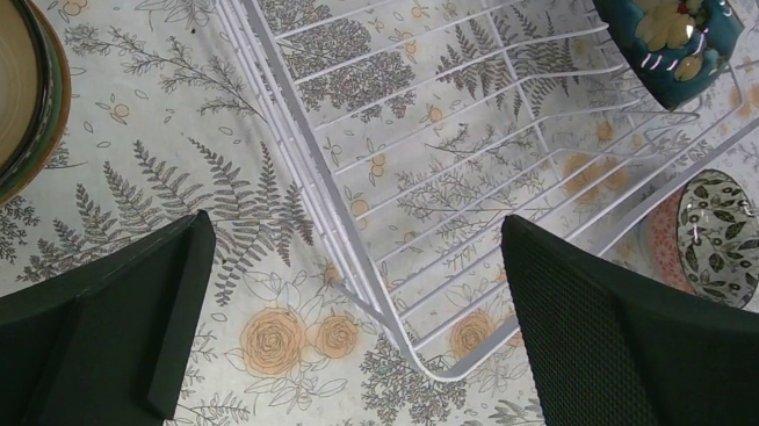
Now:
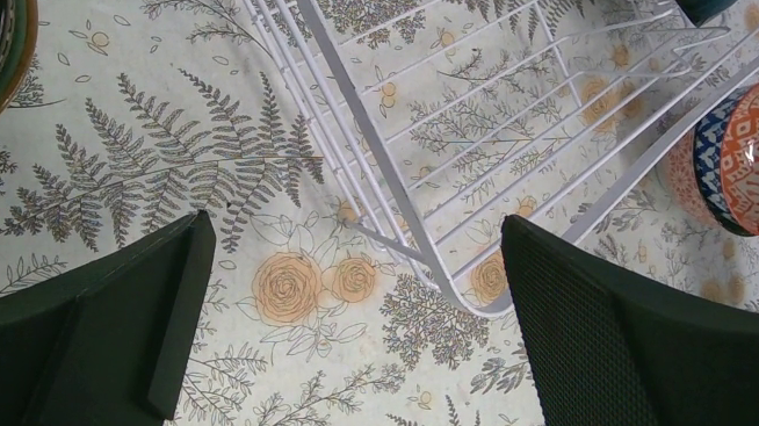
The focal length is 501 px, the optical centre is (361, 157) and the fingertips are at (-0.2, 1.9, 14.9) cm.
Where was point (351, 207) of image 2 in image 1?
[336, 268]
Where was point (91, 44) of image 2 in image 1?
[113, 115]
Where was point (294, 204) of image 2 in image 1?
[284, 263]
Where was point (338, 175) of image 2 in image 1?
[324, 239]
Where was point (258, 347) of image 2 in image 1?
[242, 397]
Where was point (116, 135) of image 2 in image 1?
[128, 195]
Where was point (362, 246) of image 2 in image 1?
[346, 305]
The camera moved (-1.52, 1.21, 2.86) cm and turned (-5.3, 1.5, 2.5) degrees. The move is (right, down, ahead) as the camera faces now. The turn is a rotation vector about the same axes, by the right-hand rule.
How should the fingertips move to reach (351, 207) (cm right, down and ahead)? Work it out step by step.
Match in image 1: (336, 268)
Lens distortion: small
Without the rotation = (336, 268) rotated by (5.3, -1.5, -2.5) degrees = (327, 222)
Disparity in x = 327 - 351 = -24 px
Pixels from centre = 327 - 361 = -34 px
Depth = (focal length · move right - pixels from centre · move ahead) / disparity = (501 · (-1.52) - (-34) · 2.86) / (-24) = (-761.52 - (-97.24)) / (-24) = -664.28 / (-24) = 27.7 cm
Right of the camera = (x - centre x) · depth / focal length = (351 - 361) · 27.7 / 501 = -0.6 cm
Down from the camera = (y - centre y) · depth / focal length = (207 - 157) · 27.7 / 501 = 2.8 cm
From the fingertips = (right, down, depth) - fingertips = (-0.6, 2.8, 27.7) - (-0.2, 1.9, 14.9) = (-0.4, 0.9, 12.8) cm
Would the fingertips close on that exact spot? no
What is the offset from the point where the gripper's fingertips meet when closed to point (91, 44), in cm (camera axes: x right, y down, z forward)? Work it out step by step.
Match in image 1: (113, 115)
Lens distortion: small
Without the rotation = (113, 115) rotated by (5.3, -1.5, -2.5) degrees = (91, 78)
Disparity in y = 78 - 44 = 34 px
Pixels from centre = 78 - 157 = -79 px
Depth = (focal length · move down - pixels from centre · move ahead) / disparity = (501 · 1.21 - (-79) · 2.86) / 34 = (606.21 - (-225.94)) / 34 = 832.15 / 34 = 24.5 cm
Right of the camera ≈ -13.4 cm
Down from the camera ≈ -5.6 cm
From the fingertips = (right, down, depth) - fingertips = (-13.4, -5.6, 24.5) - (-0.2, 1.9, 14.9) = (-13.2, -7.5, 9.6) cm
Would the fingertips close on that exact spot? no
